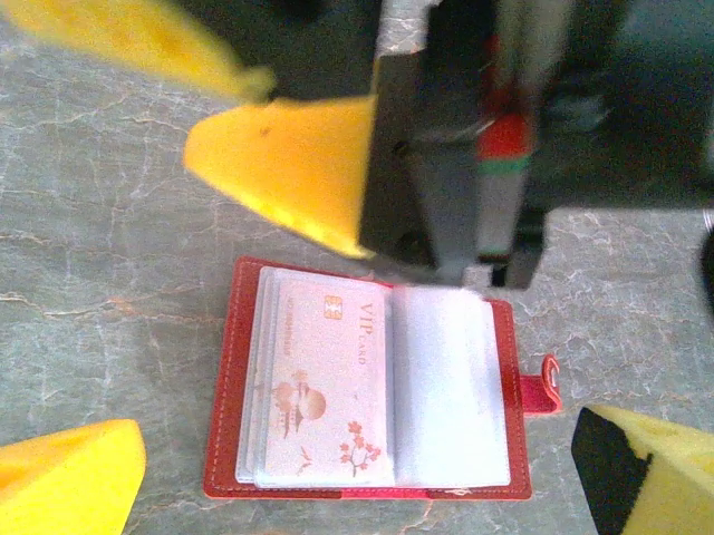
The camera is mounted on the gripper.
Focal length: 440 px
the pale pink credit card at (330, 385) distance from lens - 19.7 cm.
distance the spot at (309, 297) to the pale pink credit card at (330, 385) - 4.2 cm.
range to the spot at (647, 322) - 30.2 cm.
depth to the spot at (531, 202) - 7.2 cm.
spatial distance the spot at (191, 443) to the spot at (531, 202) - 16.6 cm.
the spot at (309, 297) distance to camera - 20.8 cm.
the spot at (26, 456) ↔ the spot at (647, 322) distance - 34.7 cm.
